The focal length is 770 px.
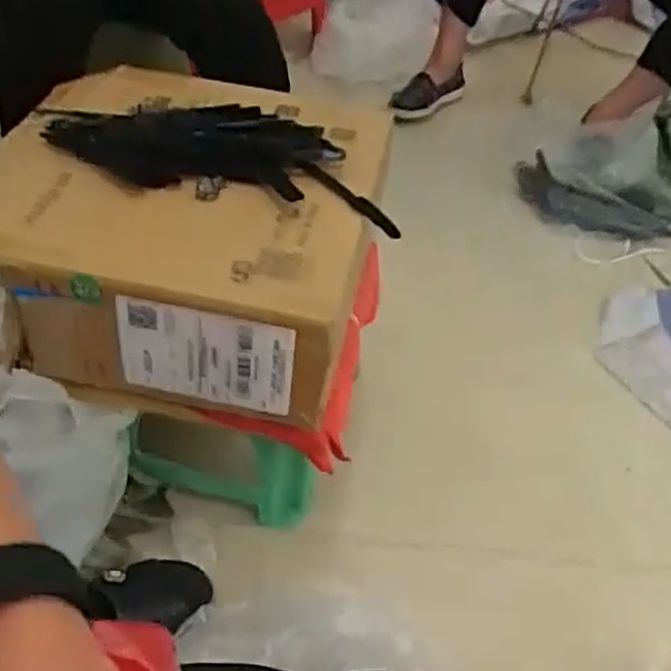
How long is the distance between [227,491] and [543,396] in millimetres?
511

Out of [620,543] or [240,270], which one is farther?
[620,543]

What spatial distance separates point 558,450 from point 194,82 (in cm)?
71.0

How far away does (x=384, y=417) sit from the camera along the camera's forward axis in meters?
1.153

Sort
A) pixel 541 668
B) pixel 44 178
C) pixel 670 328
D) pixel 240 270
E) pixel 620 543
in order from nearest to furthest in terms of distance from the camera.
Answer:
pixel 240 270, pixel 44 178, pixel 541 668, pixel 620 543, pixel 670 328

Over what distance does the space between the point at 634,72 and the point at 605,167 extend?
0.240 m

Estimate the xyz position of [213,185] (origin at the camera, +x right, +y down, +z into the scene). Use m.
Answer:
(-0.117, -0.142, 0.734)

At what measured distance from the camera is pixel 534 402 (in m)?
1.138

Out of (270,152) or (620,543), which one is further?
(620,543)

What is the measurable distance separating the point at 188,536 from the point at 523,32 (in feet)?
5.234

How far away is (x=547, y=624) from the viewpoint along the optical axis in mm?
866

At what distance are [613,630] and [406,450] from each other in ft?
1.272

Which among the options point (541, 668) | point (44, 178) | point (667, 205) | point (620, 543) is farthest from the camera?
point (667, 205)

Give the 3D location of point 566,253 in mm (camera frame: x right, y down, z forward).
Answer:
(377, -133, 1277)

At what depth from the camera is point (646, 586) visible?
89.2 centimetres

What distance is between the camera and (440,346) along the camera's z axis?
3.770 ft

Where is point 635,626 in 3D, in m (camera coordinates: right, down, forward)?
(0.342, 0.332, 0.869)

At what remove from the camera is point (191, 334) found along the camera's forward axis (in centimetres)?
63.8

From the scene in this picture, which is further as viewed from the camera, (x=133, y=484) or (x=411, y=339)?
(x=411, y=339)

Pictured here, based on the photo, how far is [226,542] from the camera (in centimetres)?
90.6

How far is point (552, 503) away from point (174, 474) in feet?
1.829

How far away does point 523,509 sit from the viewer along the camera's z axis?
3.653 ft

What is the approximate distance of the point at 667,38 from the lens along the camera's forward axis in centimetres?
141.8
